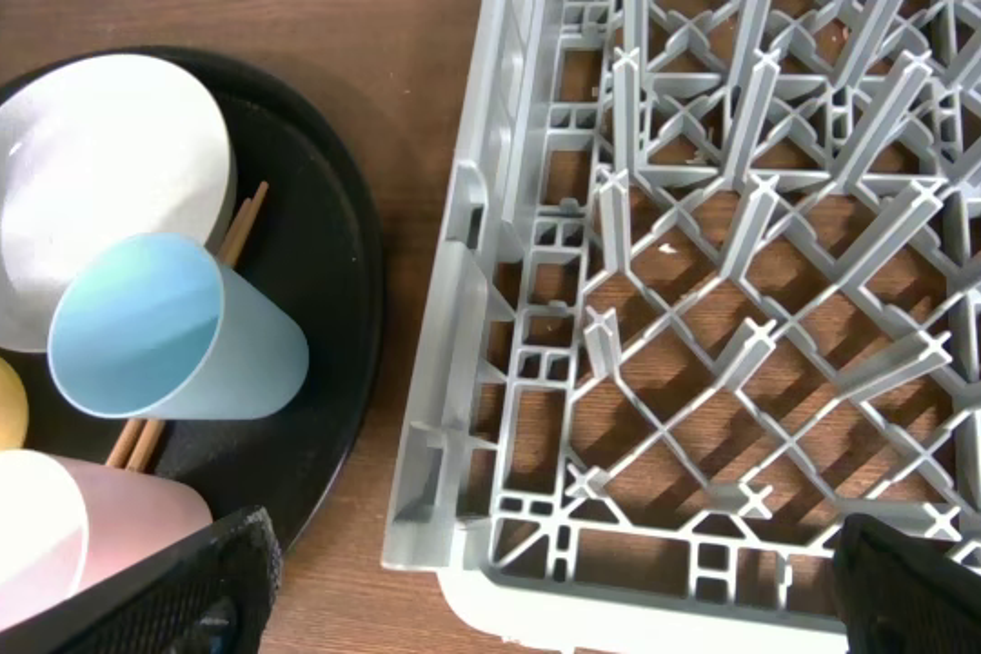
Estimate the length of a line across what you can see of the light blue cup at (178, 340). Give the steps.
True size: about 7.5 cm
Endpoints: (178, 235), (178, 418)
Apparent size = 418 - 235 = 183 px
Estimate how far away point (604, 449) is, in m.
0.279
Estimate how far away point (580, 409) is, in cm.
28.5
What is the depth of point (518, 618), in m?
0.238
